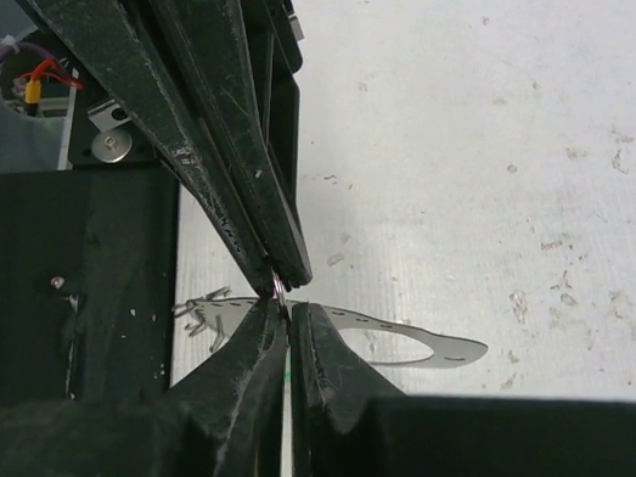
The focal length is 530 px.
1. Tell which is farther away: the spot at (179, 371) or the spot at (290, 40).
the spot at (179, 371)
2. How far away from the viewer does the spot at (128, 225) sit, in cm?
about 36.9 centimeters
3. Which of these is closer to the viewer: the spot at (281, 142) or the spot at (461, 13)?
the spot at (281, 142)
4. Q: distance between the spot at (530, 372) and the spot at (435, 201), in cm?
about 12.9 centimeters
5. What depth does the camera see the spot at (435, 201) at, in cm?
about 37.6 centimeters
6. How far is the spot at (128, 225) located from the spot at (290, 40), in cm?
about 23.6 centimeters
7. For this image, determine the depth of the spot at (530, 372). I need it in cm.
about 33.2 centimeters
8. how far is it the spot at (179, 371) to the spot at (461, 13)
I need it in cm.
about 35.7 centimeters
